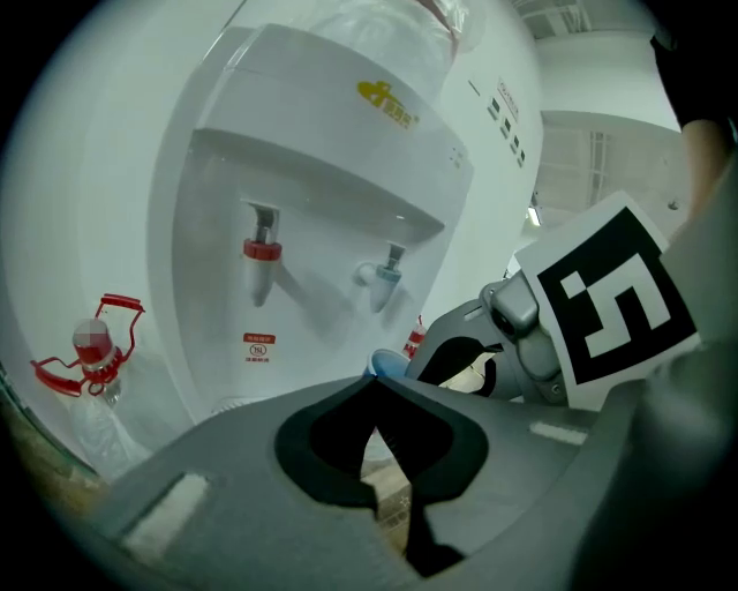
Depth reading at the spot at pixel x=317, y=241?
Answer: 0.16 m
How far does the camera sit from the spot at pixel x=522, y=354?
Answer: 0.07 m
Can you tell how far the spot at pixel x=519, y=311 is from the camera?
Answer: 0.07 m
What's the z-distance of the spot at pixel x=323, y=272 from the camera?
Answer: 0.17 m
